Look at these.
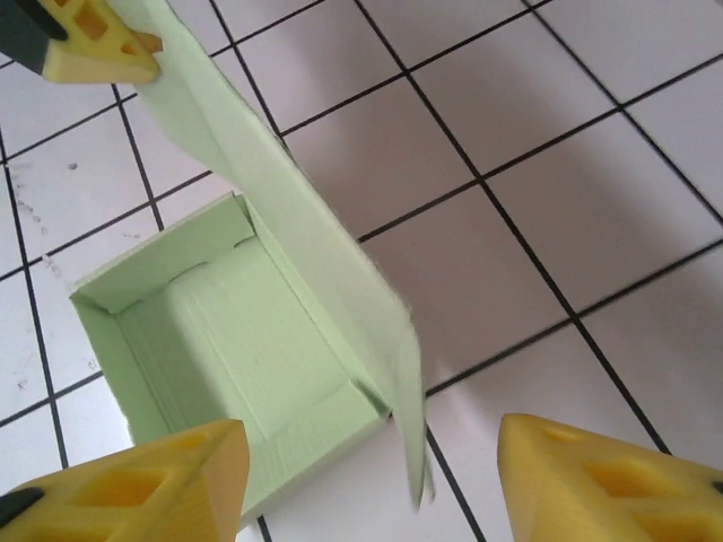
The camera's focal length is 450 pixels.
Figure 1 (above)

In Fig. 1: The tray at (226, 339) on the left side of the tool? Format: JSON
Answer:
{"estimate": true}
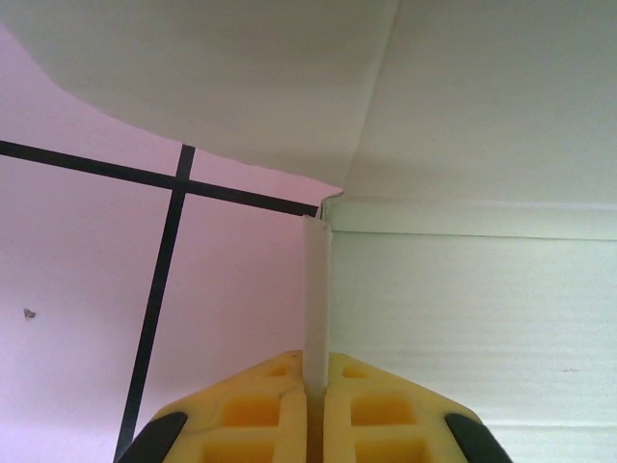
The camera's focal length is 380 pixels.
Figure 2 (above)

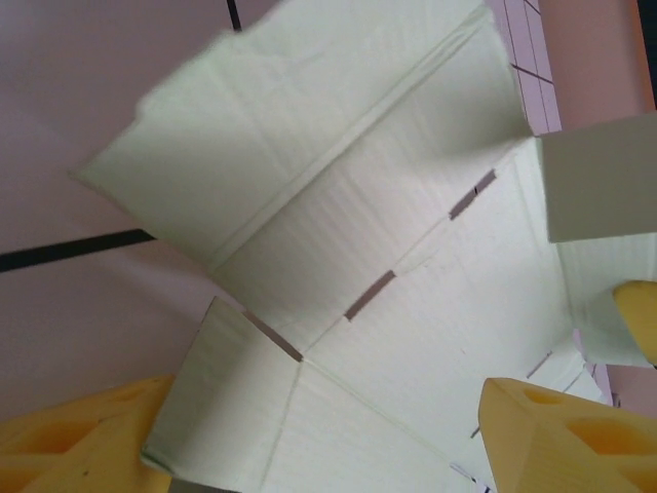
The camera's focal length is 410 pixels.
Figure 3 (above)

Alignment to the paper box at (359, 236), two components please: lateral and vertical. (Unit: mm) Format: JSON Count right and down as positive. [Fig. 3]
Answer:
{"right_mm": 7, "down_mm": -26}
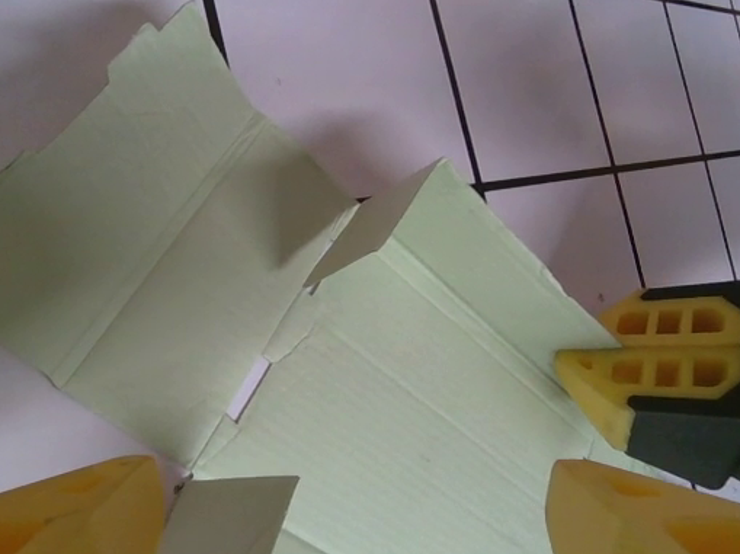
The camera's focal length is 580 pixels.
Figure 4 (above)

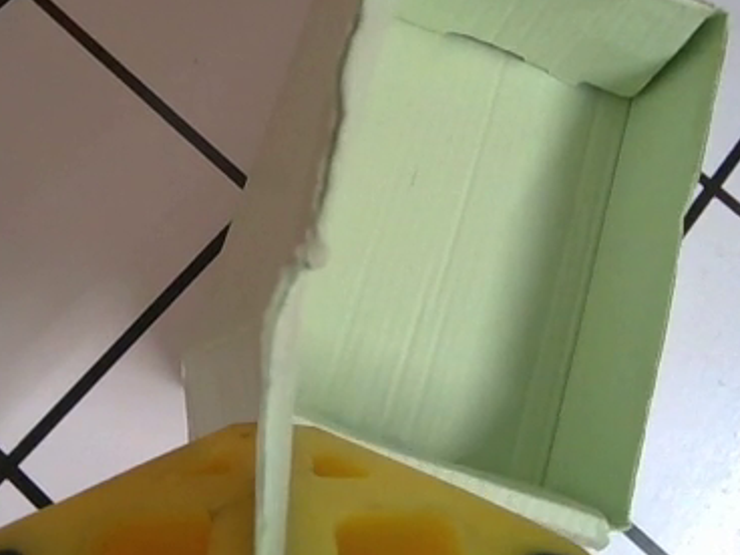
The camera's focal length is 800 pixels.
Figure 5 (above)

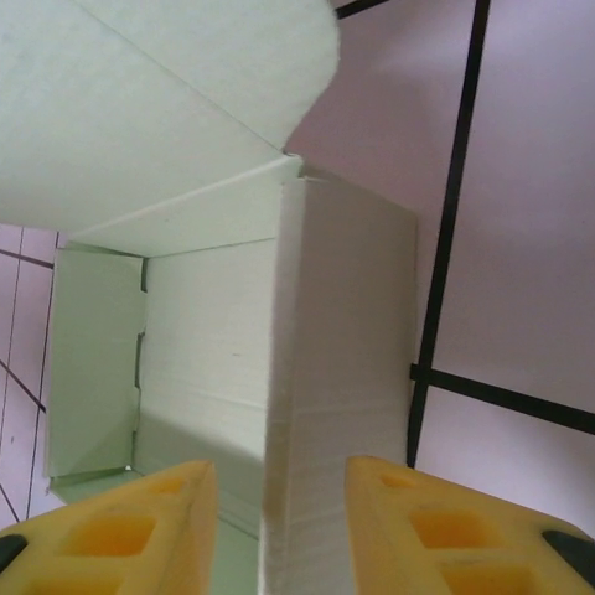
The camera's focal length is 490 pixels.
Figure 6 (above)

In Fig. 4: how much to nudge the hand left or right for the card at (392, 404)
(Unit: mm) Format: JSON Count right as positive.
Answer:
{"right_mm": 14}
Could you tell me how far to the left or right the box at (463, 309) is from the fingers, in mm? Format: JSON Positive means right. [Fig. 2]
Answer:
{"right_mm": 45}
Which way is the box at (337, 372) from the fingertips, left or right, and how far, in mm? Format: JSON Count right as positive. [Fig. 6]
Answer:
{"right_mm": 13}
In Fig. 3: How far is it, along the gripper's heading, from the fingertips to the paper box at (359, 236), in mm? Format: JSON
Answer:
{"estimate_mm": 32}
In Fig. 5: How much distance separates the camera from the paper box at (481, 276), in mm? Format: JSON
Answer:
{"estimate_mm": 232}
